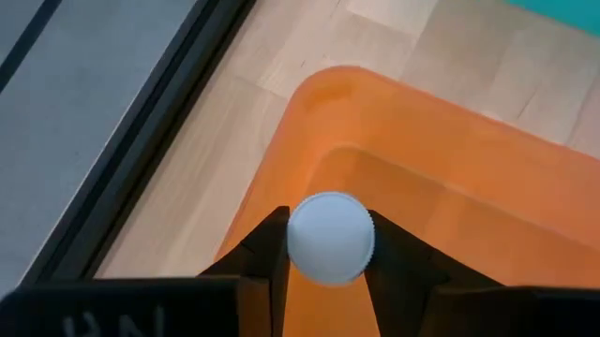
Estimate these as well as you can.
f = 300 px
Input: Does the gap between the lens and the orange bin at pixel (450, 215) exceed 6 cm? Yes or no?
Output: yes
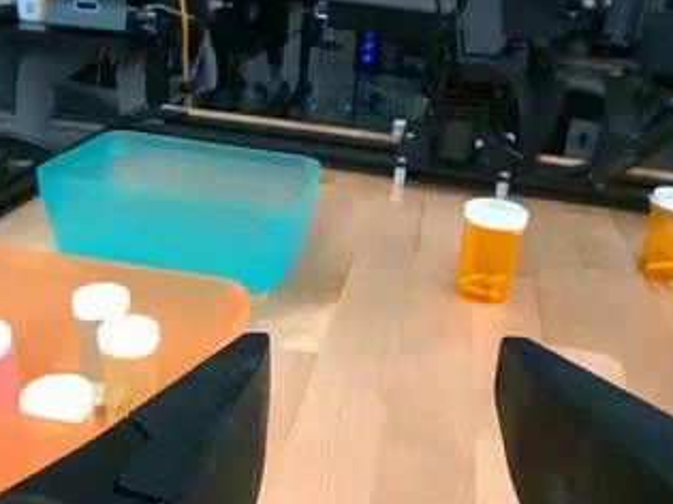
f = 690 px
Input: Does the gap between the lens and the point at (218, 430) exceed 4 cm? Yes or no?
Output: yes
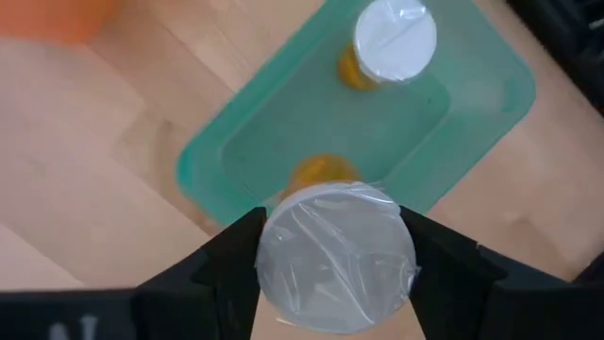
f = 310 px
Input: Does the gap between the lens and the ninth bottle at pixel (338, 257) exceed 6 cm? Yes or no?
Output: yes
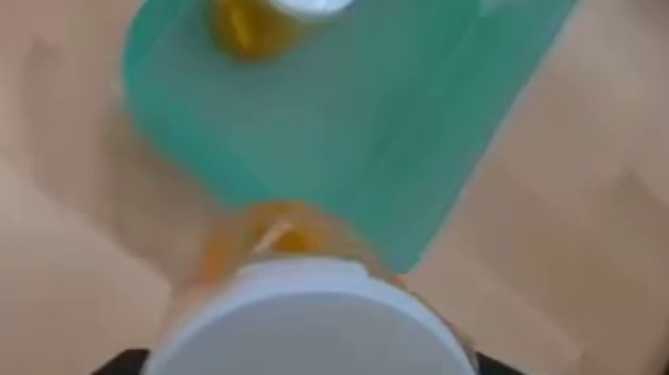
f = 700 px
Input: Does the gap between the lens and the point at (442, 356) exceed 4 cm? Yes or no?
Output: yes
